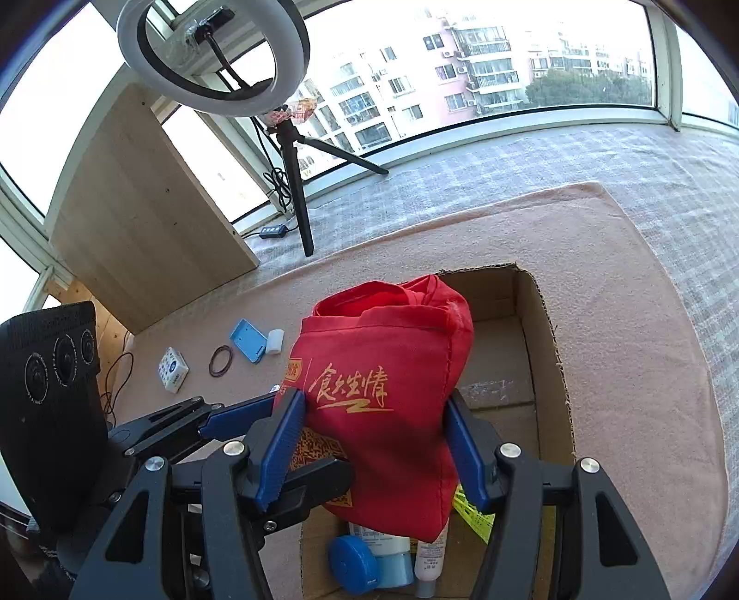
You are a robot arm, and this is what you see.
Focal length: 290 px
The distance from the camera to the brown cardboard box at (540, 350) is 18 centimeters.
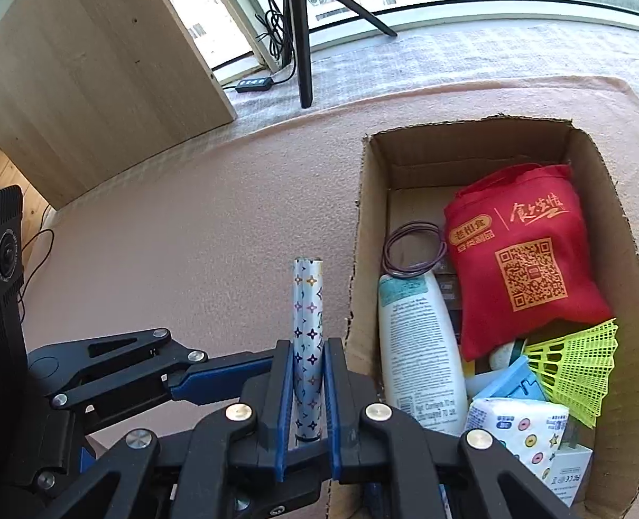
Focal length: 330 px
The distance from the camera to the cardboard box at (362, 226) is 20 centimeters.
